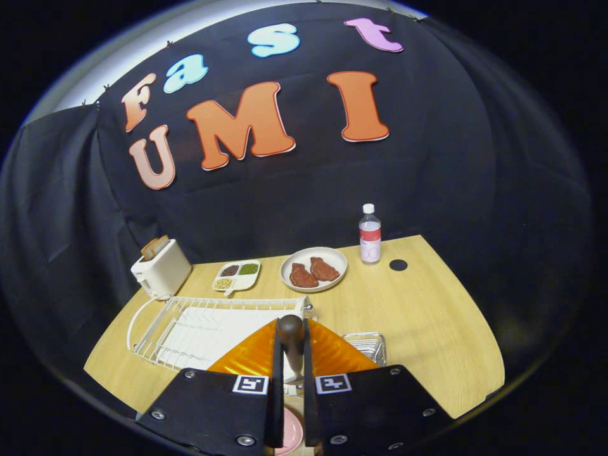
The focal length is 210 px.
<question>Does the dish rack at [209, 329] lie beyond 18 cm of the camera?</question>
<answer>yes</answer>
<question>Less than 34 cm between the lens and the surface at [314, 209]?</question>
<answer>no</answer>
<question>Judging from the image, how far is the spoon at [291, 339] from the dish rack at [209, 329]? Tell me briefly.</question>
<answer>Around 43.8 cm, point to point.</answer>
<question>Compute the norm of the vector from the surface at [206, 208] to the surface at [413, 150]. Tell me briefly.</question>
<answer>Around 77.3 cm, point to point.</answer>
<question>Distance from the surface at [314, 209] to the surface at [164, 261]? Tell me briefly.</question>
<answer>It's about 54.2 cm.</answer>
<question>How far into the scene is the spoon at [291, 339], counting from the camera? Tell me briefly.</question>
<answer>Close to 9.7 cm.</answer>
